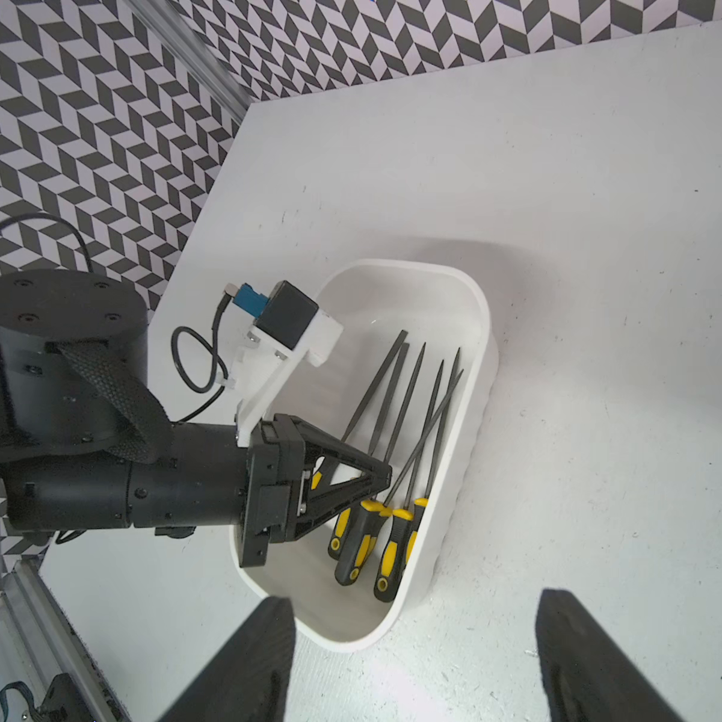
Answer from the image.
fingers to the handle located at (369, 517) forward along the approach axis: 16.6 cm
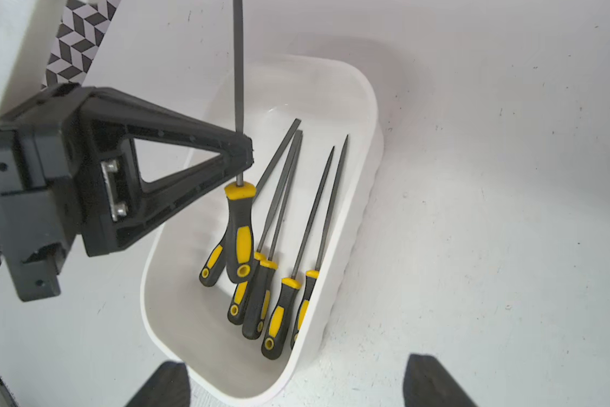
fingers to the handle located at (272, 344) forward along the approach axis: 13.8 cm
